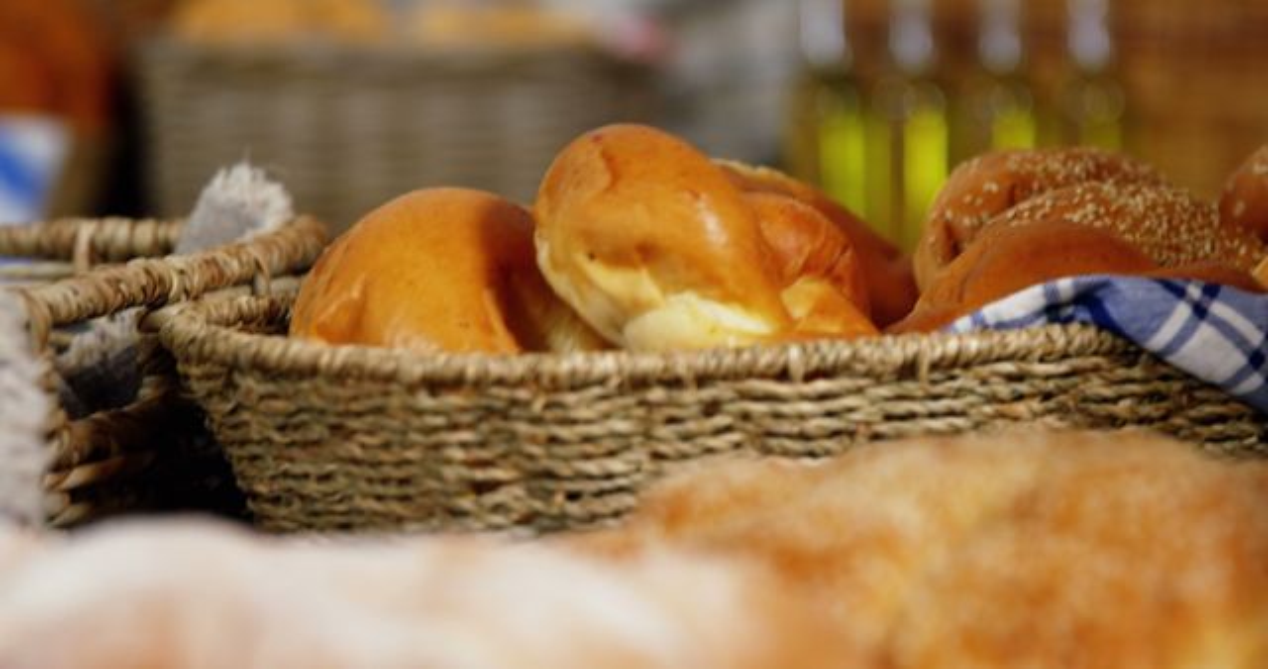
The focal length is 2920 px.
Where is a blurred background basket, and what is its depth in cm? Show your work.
Pixel: (373, 117)
Edges: (143, 121), (650, 105)
Apparent size = sqrt((650 - 143)^2 + (121 - 105)^2) = 507 px
Physical size ≈ 40.5 cm
Depth = focal length * physical size / apparent size = 2920 * 40.5 / 507 = 233.3 cm
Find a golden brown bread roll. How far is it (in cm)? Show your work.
Pixel: (438, 280)
Edges: (308, 280), (601, 343)
Apparent size = sqrt((601 - 308)^2 + (343 - 280)^2) = 300 px
Physical size ≈ 9.9 cm
Depth = focal length * physical size / apparent size = 2920 * 9.9 / 300 = 96.4 cm
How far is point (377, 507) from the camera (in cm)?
91.8
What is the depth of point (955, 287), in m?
0.971
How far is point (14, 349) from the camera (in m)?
0.899
